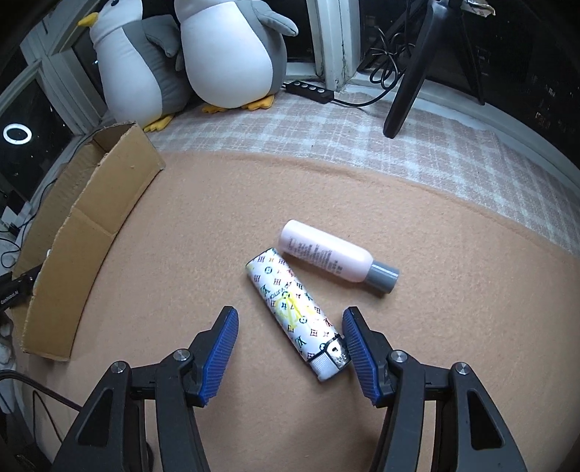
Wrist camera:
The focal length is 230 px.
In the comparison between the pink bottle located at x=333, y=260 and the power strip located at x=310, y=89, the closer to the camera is the pink bottle.
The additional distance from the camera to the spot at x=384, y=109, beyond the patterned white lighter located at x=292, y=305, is 4.1in.
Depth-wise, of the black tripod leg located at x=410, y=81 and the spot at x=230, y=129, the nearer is the black tripod leg located at x=410, y=81.
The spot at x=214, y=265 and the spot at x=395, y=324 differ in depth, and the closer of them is the spot at x=395, y=324.
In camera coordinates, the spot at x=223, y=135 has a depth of 9.1in.
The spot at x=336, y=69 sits 9.0in from the camera.
